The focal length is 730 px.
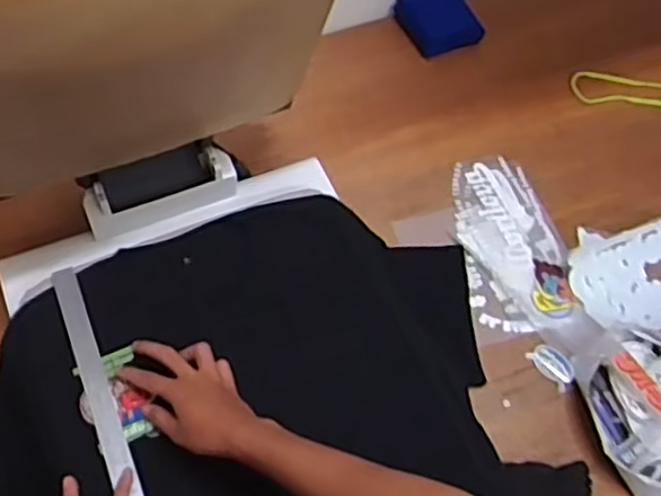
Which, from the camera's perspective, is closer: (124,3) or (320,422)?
(124,3)

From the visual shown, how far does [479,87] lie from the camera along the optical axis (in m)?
1.170

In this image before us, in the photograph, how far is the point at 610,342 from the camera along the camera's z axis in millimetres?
972

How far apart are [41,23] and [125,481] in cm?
44.4

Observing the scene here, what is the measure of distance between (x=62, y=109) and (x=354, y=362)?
391 millimetres

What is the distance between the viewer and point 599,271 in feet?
3.360

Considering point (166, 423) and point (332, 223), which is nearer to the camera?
point (166, 423)

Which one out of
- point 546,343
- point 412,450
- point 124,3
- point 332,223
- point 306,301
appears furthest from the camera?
point 546,343

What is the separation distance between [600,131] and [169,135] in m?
0.681

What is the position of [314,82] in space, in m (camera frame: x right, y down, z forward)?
(-0.027, -0.247, 1.078)

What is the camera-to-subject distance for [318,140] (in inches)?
42.95

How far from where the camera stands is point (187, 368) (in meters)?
0.737

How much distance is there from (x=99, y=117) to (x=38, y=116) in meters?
0.079

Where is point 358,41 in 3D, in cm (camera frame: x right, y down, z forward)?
(3.9, -31.8, 111.2)

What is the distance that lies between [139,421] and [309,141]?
1.624 ft

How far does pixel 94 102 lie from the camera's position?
28.54 inches

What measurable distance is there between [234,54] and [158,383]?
0.342 metres

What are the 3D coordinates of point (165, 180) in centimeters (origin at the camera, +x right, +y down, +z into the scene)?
(-22.1, -8.9, 94.4)

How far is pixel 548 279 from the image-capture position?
3.329ft

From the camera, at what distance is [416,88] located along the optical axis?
3.639ft

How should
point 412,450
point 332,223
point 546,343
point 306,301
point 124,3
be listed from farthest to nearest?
point 546,343 → point 332,223 → point 306,301 → point 412,450 → point 124,3

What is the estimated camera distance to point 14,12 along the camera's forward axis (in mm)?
498

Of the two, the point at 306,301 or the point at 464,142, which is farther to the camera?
the point at 464,142
